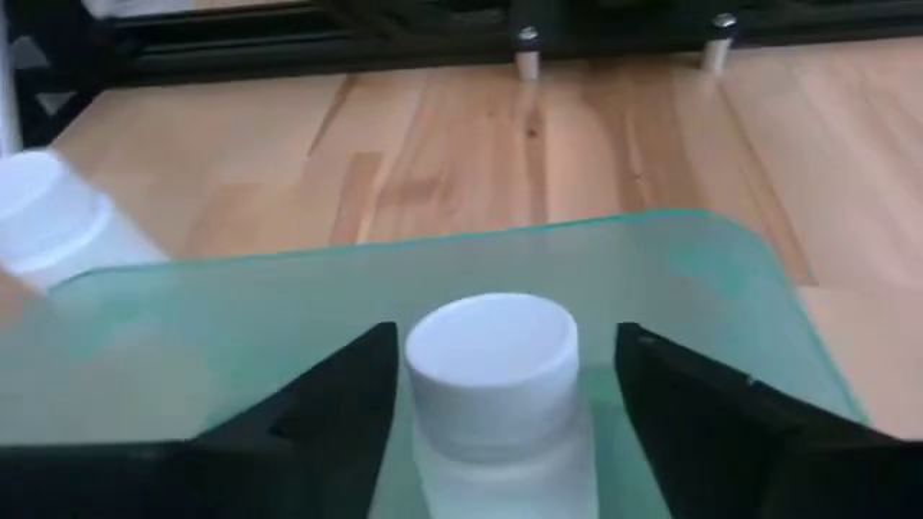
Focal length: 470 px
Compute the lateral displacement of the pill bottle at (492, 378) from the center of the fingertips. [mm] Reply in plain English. 6 millimeters to the left to line up with the pill bottle at (492, 378).
